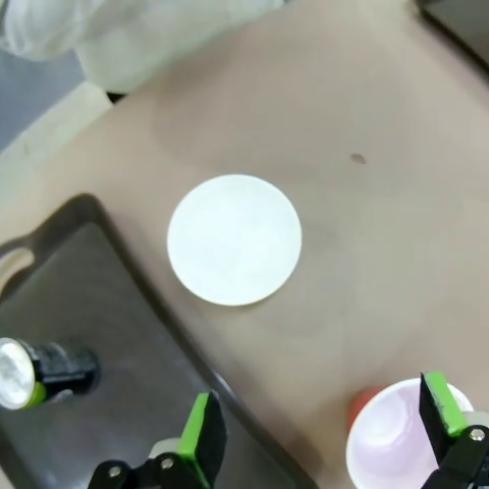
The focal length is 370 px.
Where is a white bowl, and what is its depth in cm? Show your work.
Pixel: (234, 239)
Endpoints: (167, 240), (302, 240)
Span in pixels = 302 - 167 = 135 px
True span ≈ 11.2 cm
Depth = focal length × true span / span in pixels = 370 × 11.2 / 135 = 30.7 cm
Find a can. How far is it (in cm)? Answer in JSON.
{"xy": [25, 372], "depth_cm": 19.7}
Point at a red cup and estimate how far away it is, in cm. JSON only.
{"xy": [408, 443], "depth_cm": 29.7}
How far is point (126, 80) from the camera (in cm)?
39.8
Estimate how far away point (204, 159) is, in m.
0.367
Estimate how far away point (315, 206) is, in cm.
36.3
